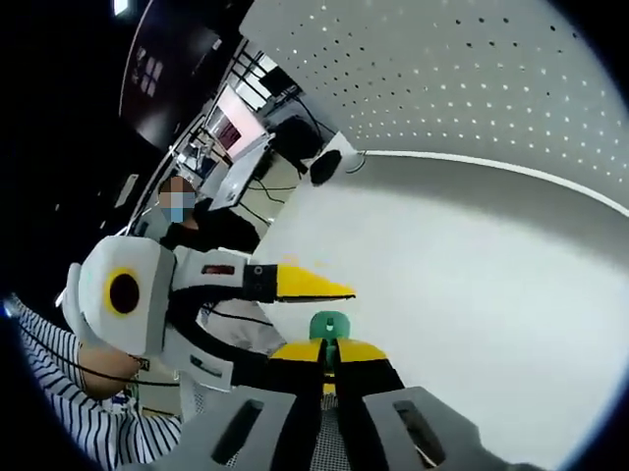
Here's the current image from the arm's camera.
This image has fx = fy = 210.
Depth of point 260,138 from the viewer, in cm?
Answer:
around 57.8 centimetres
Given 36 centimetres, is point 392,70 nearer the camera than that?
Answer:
yes
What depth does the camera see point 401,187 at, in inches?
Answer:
around 12.1 inches
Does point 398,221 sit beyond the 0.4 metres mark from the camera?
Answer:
no
